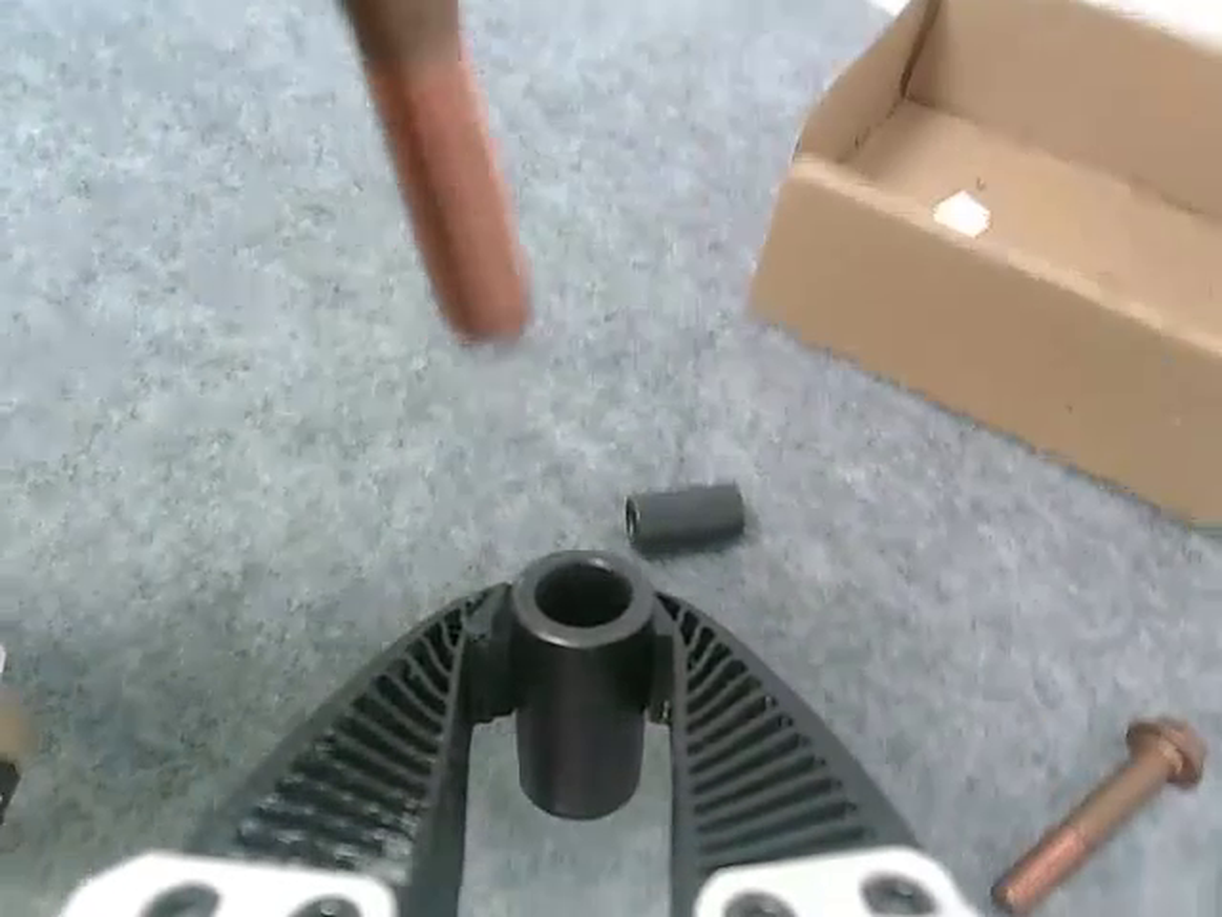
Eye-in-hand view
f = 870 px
- the loose sleeve at (684, 518) range from camera (millimetres): 255
- the loose sleeve at (684, 518) span across (millimetres): 19
- length (the loose sleeve at (684, 518)) (millimetres): 35
- the held sleeve at (581, 707) range from camera (millimetres): 118
